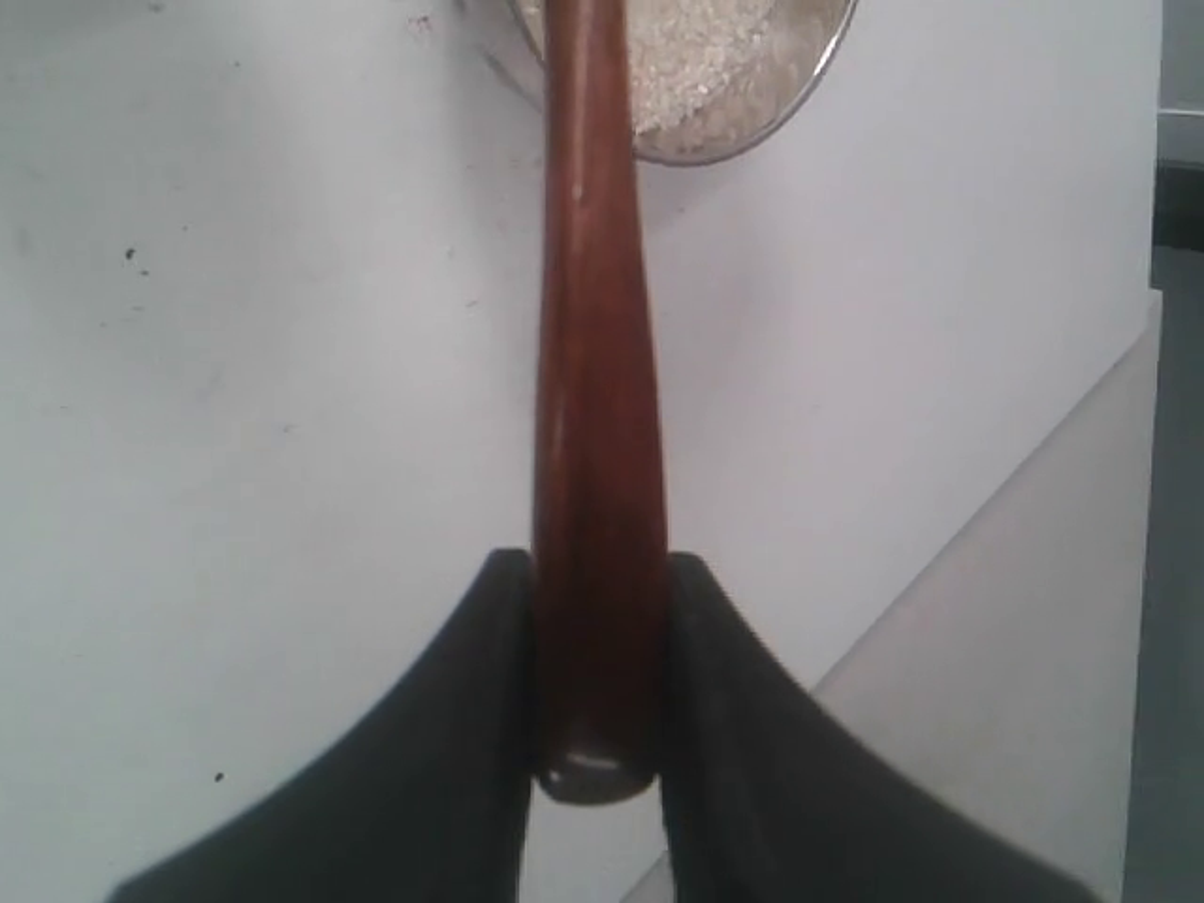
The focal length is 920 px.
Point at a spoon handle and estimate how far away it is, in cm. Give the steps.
Position in the image: (599, 544)
Endpoints: (538, 402), (657, 402)
Apparent span = 657 - 538 = 119 px
Actual span ≈ 1.4 cm
Distance from the camera = focal length × actual span / apparent span = 920 × 1.4 / 119 = 10.8 cm
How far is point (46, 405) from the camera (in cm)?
23.1
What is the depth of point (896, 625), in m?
0.56
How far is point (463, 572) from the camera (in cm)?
32.8
